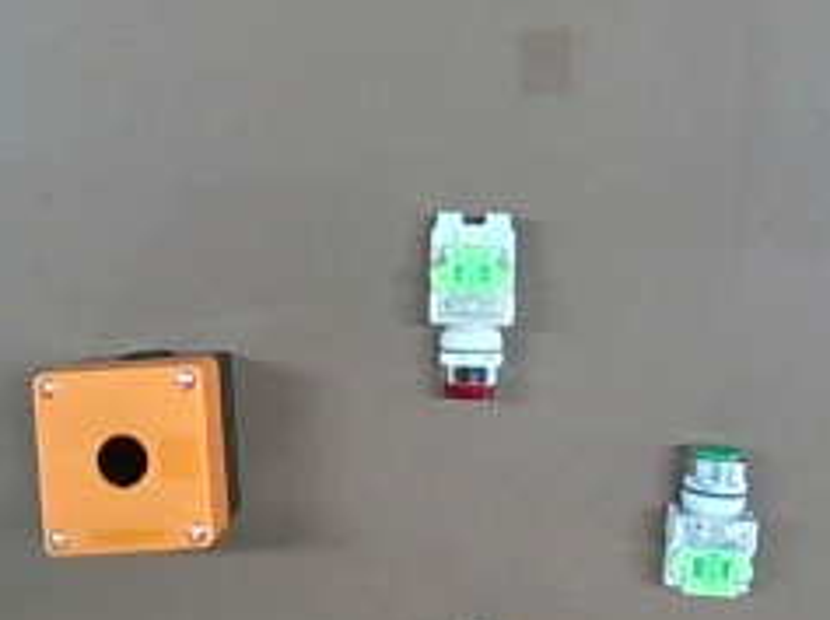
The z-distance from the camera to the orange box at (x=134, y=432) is 56.2 cm.
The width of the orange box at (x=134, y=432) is 8.1 cm.
